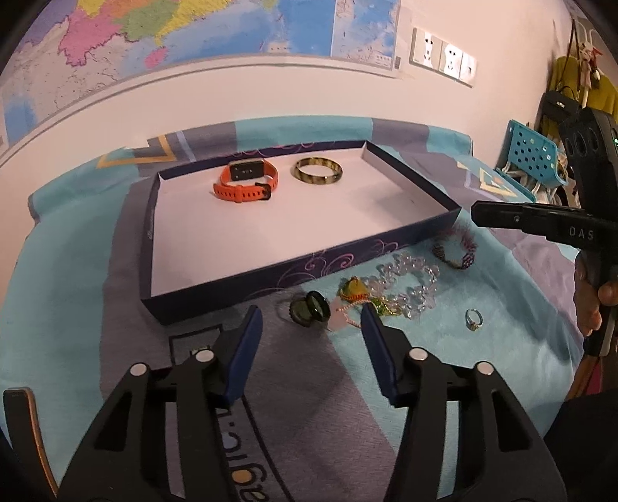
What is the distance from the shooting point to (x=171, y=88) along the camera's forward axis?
0.810 feet

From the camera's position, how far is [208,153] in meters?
0.33

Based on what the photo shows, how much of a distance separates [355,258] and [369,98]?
36.7cm

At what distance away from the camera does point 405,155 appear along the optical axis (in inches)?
14.44

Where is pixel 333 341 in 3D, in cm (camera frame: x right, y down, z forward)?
(1.5, 6.0, 14.5)

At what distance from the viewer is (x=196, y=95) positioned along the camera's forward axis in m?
0.27

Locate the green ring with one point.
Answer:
[313, 308]

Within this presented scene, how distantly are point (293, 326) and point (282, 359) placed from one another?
0.96 inches

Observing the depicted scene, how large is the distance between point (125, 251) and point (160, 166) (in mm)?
194

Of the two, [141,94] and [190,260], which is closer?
[190,260]

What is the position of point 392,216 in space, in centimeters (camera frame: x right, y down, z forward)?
(8.8, -3.6, 24.6)

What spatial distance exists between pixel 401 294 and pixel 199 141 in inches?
13.46

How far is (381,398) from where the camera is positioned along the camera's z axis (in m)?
0.12

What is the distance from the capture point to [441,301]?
172mm

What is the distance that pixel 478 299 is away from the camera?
0.17 meters

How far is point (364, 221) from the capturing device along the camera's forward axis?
9.19 inches

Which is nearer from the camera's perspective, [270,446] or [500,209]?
[270,446]

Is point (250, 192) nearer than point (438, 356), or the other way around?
point (438, 356)
